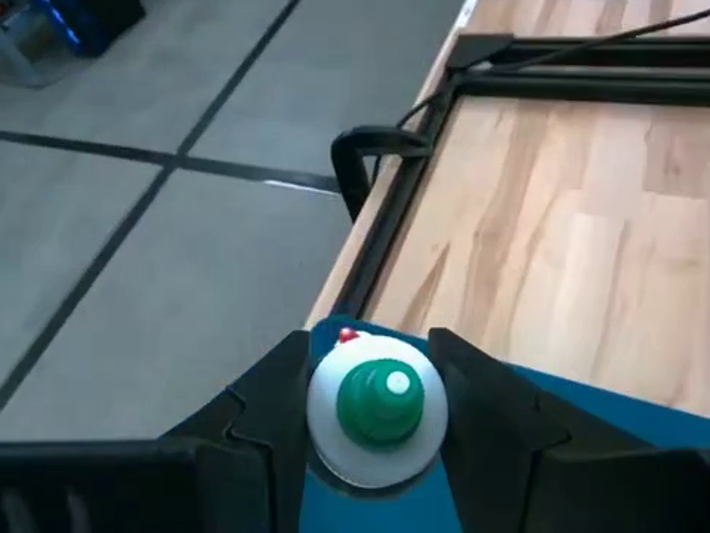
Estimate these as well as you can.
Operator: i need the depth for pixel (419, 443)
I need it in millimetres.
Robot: About 89 millimetres from the camera.
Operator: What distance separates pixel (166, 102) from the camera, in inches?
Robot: Maybe 92 inches.
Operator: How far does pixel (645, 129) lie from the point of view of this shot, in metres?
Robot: That's 0.45 metres.
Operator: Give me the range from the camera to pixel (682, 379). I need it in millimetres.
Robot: That's 322 millimetres.
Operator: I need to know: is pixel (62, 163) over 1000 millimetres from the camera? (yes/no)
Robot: yes
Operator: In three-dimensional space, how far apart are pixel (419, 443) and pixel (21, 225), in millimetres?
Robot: Roughly 2476 millimetres.
